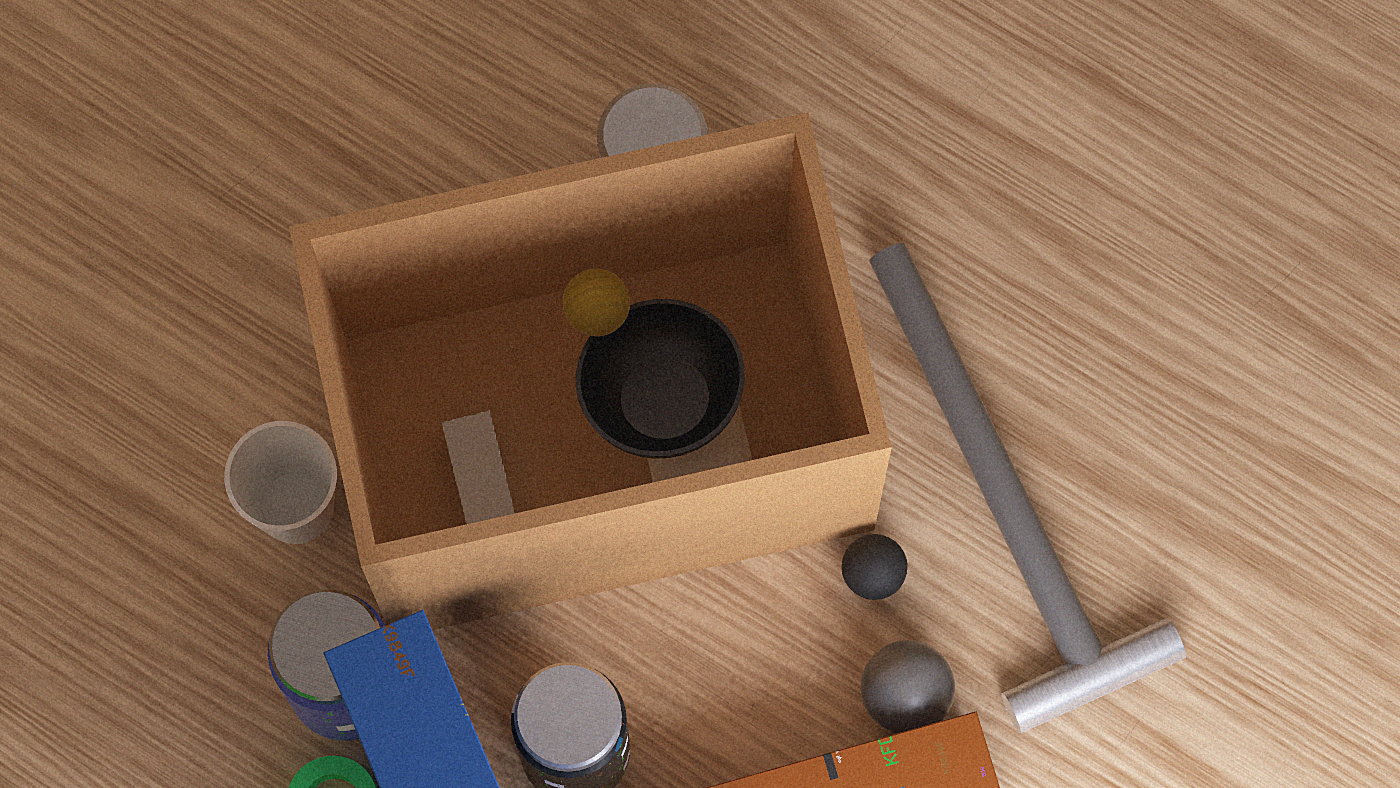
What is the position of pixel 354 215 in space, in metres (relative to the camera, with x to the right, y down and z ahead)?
(-0.194, -0.100, 2.131)

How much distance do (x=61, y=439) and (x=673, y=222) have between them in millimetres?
404

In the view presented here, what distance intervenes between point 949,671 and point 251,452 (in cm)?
43.5

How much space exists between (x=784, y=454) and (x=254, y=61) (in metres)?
0.499

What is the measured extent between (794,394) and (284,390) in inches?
12.36

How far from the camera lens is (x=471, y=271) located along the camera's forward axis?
226.0 cm

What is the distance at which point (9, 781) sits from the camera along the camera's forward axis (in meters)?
2.274

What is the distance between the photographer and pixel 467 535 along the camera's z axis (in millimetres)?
2086

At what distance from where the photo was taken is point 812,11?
2.393m

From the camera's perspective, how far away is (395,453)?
232.0 cm

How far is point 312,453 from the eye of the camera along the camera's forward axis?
2271 millimetres

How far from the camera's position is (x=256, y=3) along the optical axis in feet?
7.857

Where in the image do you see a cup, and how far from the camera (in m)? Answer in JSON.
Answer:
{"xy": [283, 480], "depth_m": 2.315}

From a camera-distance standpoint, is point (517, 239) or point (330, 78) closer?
point (517, 239)

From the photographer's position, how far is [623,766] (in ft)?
7.356

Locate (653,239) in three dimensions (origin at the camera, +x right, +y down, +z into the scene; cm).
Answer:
(-2.8, -9.3, 228.2)

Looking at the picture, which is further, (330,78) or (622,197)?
(330,78)
